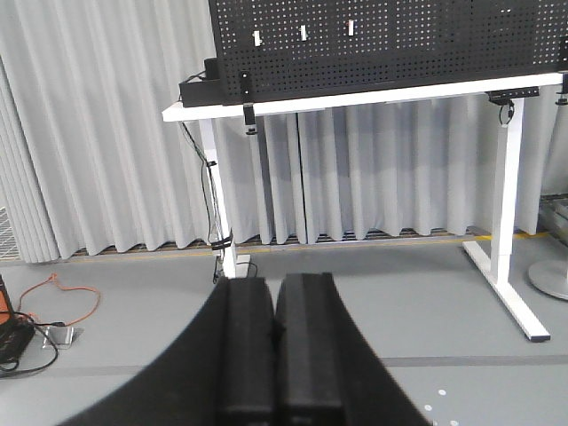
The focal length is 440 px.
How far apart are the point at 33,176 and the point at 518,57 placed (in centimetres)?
204.2

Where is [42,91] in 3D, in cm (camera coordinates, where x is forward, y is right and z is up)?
(196.5, -103.6, 45.9)

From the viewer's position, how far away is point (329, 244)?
2096mm

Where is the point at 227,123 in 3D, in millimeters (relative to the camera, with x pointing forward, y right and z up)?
(1973, -210, 319)

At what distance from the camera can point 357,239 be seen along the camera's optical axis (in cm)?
210.0

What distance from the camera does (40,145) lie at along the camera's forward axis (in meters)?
2.055

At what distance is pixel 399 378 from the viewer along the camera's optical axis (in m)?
1.285

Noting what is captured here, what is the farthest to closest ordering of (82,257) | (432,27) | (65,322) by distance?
(82,257)
(65,322)
(432,27)

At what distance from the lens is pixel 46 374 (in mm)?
1464

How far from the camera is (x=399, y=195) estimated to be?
6.745 ft

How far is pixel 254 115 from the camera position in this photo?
1225mm

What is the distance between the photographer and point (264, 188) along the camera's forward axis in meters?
2.055

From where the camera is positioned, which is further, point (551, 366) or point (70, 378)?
point (70, 378)

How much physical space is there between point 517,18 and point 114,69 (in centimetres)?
155.0

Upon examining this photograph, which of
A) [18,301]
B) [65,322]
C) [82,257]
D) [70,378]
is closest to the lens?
[70,378]

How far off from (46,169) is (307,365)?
2.295 metres

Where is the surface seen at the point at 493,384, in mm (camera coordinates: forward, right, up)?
(1233, 616, -535)

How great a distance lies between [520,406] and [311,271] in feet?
2.977

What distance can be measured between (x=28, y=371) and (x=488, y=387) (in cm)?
144.5

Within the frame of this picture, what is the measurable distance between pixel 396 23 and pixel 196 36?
3.361ft

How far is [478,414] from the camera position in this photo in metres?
1.149

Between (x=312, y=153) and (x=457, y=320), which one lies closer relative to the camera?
(x=457, y=320)

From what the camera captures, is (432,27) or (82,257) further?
(82,257)
